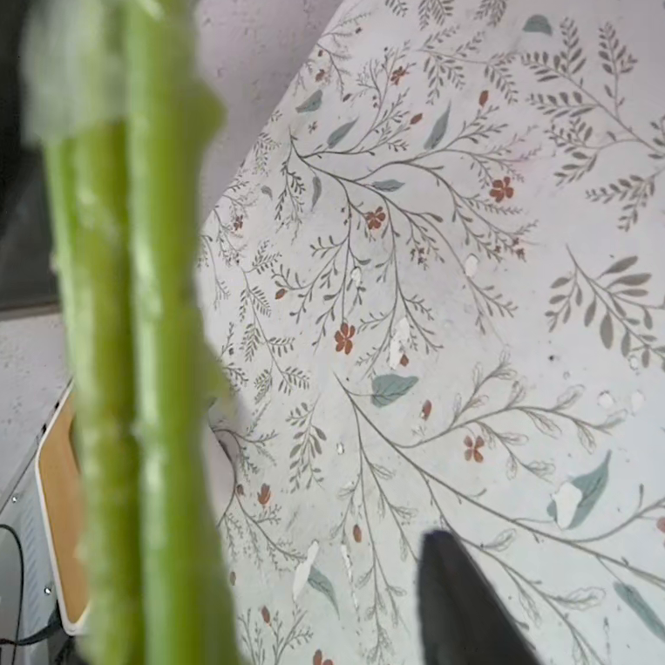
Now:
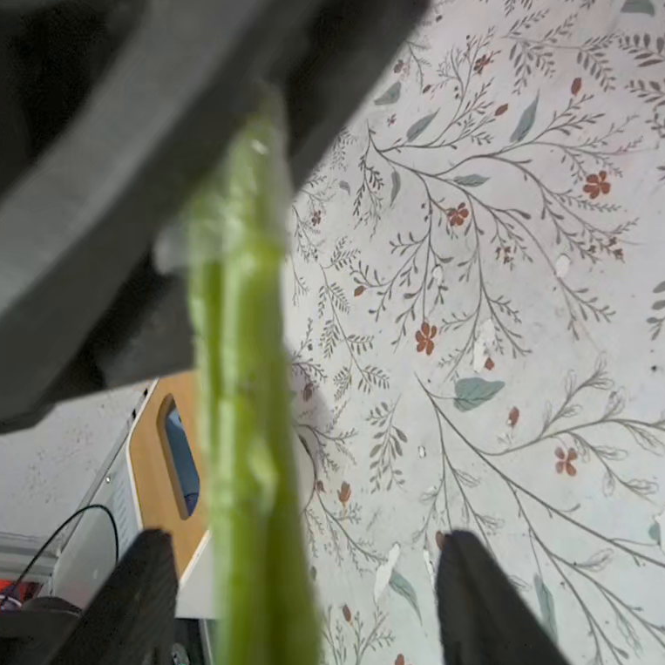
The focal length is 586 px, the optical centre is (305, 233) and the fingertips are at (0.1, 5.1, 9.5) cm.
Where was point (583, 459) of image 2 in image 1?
[489, 446]
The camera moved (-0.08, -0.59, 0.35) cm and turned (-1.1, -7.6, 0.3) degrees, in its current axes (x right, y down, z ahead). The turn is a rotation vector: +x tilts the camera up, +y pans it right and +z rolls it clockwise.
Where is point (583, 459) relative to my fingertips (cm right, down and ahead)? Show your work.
In image 1: (489, 446)
Lens distortion: small
Corrected for the turn = (489, 446) rotated by (1.1, 7.6, -0.3) degrees = (578, 443)
Shift in y = 443 - 459 = -16 px
Pixels from centre = 443 - 233 = 210 px
Depth = (focal length × move down - pixels from centre × move ahead) / shift = (586 × (-0.59) - 210 × 0.35) / (-16) = (-345.74 - 73.5) / (-16) = -419.24 / (-16) = 26.2 cm
Right of the camera ≈ 12.4 cm
Down from the camera ≈ 9.5 cm
From the fingertips = (right, down, depth) - fingertips = (12.4, 9.5, 26.2) - (0.1, 5.1, 9.5) = (12.3, 4.4, 16.7) cm
If I closed now, would that point be between the fingertips? no
